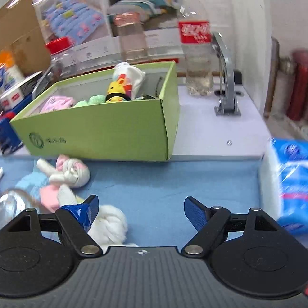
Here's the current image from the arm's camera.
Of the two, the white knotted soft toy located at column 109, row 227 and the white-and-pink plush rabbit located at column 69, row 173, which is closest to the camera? the white knotted soft toy
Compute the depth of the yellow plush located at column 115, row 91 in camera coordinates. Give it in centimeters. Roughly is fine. 25 centimeters
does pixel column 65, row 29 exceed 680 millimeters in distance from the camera no
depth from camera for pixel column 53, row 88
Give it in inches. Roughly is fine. 13 inches
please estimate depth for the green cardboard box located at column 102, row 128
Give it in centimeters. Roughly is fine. 21 centimeters
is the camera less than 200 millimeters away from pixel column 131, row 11 no
